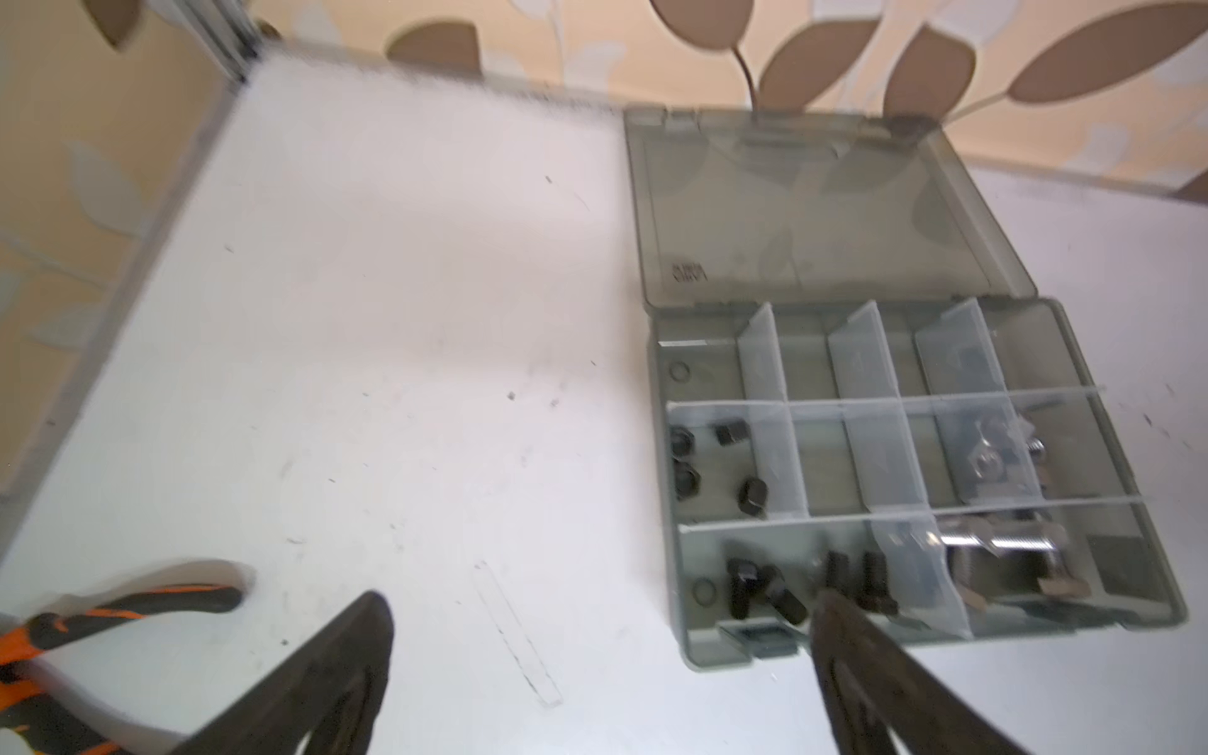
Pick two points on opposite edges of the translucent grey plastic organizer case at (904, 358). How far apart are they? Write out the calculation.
Actual size ≈ 41.4 cm
Opposite edges: (882, 120), (931, 641)
Size in pixels = √((931 − 882)² + (641 − 120)²) = 523 px
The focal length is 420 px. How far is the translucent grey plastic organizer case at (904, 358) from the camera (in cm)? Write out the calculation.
Depth = focal length × actual size / size in pixels = 420 × 41.4 / 523 = 33.2 cm
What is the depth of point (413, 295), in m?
0.327
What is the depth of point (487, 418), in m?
0.302
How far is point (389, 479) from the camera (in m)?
0.284
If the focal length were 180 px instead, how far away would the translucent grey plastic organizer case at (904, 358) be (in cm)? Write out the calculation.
Depth = focal length × actual size / size in pixels = 180 × 41.4 / 523 = 14.2 cm
